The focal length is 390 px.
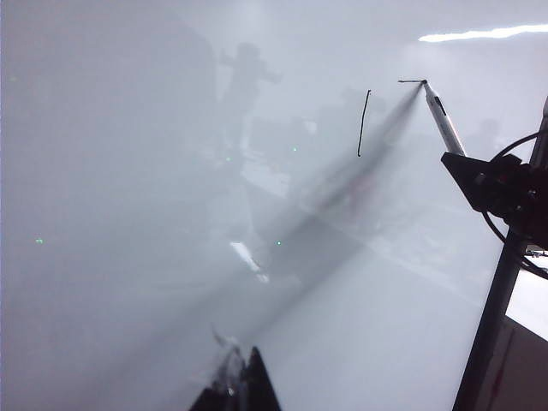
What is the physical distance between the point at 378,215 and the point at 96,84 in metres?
0.30

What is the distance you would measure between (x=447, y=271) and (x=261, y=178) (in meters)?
0.35

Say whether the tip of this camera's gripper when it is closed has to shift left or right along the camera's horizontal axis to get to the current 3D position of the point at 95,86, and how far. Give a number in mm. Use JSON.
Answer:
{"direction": "left", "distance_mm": 101}

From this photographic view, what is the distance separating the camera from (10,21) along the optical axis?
0.20 metres

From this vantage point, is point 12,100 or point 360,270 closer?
point 12,100

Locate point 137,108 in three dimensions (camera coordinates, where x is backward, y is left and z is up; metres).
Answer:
(-0.251, 0.092, 0.063)

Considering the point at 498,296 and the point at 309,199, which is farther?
the point at 498,296

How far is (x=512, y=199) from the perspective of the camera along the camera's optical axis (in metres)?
0.35

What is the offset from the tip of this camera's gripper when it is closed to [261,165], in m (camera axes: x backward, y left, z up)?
(-0.221, 0.007, 0.071)

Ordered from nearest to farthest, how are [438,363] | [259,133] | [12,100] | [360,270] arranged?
[12,100]
[259,133]
[360,270]
[438,363]

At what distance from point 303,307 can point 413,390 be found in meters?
0.30

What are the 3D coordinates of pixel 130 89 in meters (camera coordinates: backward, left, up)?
(-0.245, 0.095, 0.074)

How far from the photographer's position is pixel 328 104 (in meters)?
0.35

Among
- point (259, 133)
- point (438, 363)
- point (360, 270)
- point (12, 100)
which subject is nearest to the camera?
point (12, 100)

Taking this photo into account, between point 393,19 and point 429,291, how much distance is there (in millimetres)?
348

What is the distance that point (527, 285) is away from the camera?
140.4 cm

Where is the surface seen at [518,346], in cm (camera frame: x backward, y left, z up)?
(-142.8, -86.8, -51.2)

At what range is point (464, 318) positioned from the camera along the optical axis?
60.8 centimetres

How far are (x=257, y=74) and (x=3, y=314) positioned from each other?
0.23 m

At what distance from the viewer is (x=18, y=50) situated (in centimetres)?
20.8

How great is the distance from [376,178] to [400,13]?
0.16 meters

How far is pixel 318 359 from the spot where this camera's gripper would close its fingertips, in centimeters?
37.3

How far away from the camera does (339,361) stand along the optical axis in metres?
0.46

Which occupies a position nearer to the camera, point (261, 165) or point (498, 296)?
point (261, 165)

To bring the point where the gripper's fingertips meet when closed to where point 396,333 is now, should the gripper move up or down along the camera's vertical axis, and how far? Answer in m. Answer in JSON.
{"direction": "down", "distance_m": 0.129}

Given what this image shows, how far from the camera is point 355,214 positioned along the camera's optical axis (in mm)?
402

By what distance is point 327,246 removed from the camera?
0.39m
